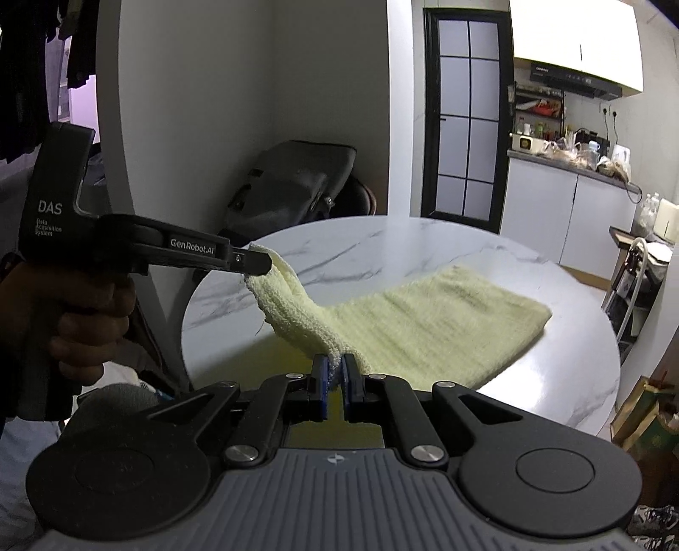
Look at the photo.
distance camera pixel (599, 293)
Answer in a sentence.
The z-distance from the camera to pixel (599, 293) is 163.4 cm.
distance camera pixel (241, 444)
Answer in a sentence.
The z-distance from the camera to pixel (241, 444) is 5.8 cm.
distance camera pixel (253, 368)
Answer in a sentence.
The z-distance from the camera to pixel (253, 368) is 27.7 cm.
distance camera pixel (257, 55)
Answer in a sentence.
The z-distance from the camera to pixel (257, 55) is 90.3 cm.
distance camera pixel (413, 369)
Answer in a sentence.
The z-distance from the camera to pixel (413, 369) is 26.5 cm.
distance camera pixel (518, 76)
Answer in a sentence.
The z-distance from the camera to pixel (518, 76) is 174.9 cm.
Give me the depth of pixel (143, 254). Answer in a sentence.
The z-distance from the camera to pixel (143, 254) is 14.9 cm.
